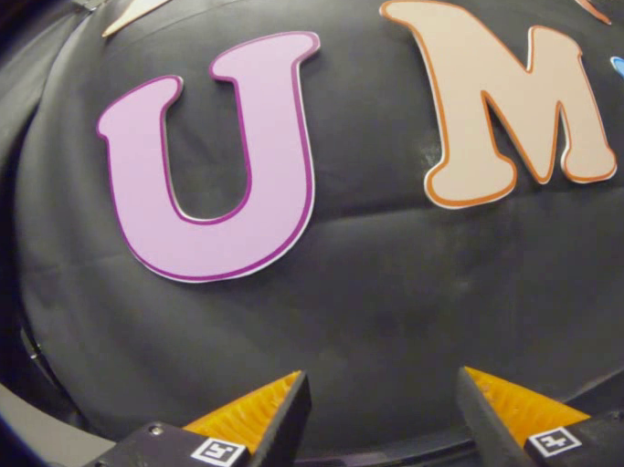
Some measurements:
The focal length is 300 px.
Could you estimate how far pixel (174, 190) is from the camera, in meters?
0.31 meters
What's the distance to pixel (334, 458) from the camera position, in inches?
13 inches
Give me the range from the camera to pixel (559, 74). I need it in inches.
10 inches
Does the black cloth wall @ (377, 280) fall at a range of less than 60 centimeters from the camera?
yes
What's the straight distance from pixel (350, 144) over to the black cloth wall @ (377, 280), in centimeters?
16 centimeters
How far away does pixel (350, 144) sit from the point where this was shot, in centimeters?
28 centimeters
